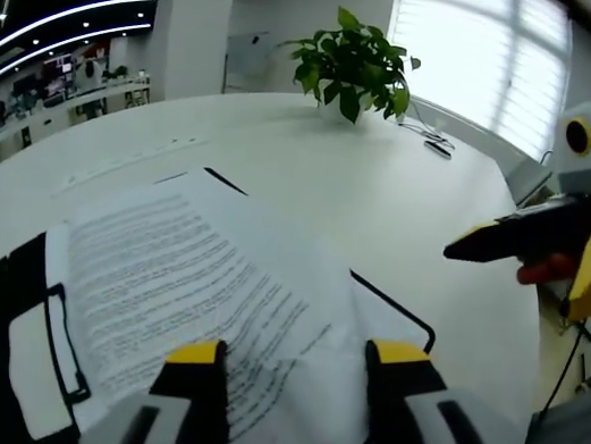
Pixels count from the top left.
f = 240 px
farther from camera: the spot at pixel (391,83) than the spot at pixel (91,252)? Yes
Report the depth value at the spot at pixel (466,165). A rough figure will do. 668 millimetres
Could you figure out which of the spot at pixel (220,44) and the spot at pixel (438,85) is farther away? The spot at pixel (220,44)
